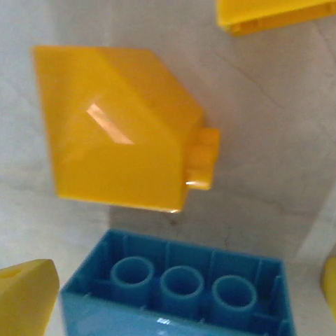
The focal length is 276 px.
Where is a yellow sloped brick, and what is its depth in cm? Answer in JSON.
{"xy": [119, 126], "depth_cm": 5.1}
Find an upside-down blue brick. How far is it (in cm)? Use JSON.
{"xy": [183, 287], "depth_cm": 8.7}
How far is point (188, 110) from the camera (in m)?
0.066
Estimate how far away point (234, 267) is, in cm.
9.2
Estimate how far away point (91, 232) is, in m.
0.105
